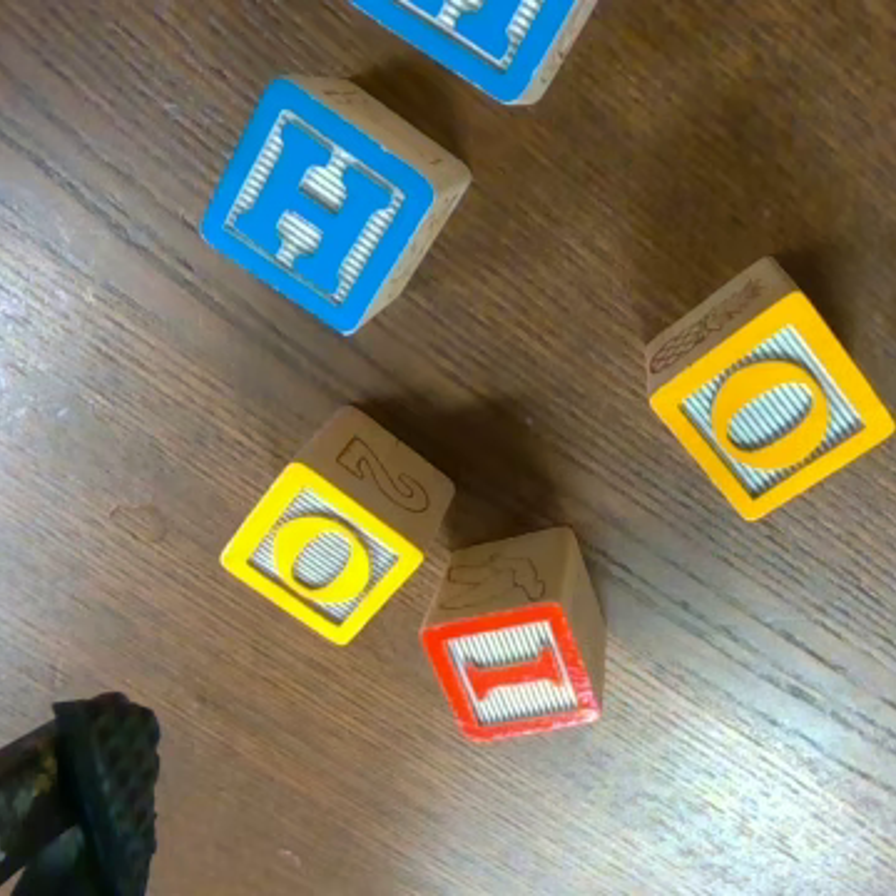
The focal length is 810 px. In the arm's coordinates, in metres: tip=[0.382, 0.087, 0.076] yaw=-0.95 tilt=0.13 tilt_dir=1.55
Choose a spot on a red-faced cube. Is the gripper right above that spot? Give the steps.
Red-faced cube: pixel (516, 630)
Spot straight below the gripper: (591, 462)
Error right in the image ≈ -0.012 m
Error up in the image ≈ -0.023 m
Image right, in the arm's axes = (cos(yaw), sin(yaw)) = (cos(-0.95), sin(-0.95)) = (0.582, -0.813)
Image up, in the arm's axes = (-sin(yaw), cos(yaw)) = (0.813, 0.582)
Move = error right × image right + error up × image up = -0.012 × (0.582, -0.813) + (-0.023) × (0.813, 0.582) = (-0.026, -0.004) m
New position = tip + move = (0.382, 0.087) + (-0.026, -0.004) = (0.356, 0.083) m
Distance to move = √((-0.026)² + (-0.004)²) = 0.026 m
Lined up (within 0.02 m)? 0.026 ≥ 0.02, so no
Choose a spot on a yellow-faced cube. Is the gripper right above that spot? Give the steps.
Yellow-faced cube: pixel (765, 401)
Spot straight below the gripper: (591, 462)
Error right in the image ≈ 0.030 m
Error up in the image ≈ 0.025 m
Image right, in the arm's axes = (cos(yaw), sin(yaw)) = (cos(-0.95), sin(-0.95)) = (0.582, -0.813)
Image up, in the arm's axes = (-sin(yaw), cos(yaw)) = (0.813, 0.582)
Move = error right × image right + error up × image up = 0.030 × (0.582, -0.813) + 0.025 × (0.813, 0.582) = (0.038, -0.010) m
New position = tip + move = (0.382, 0.087) + (0.038, -0.010) = (0.420, 0.077) m
Distance to move = √(0.038² + (-0.010)²) = 0.039 m
Lined up (within 0.02 m)? 0.039 ≥ 0.02, so no
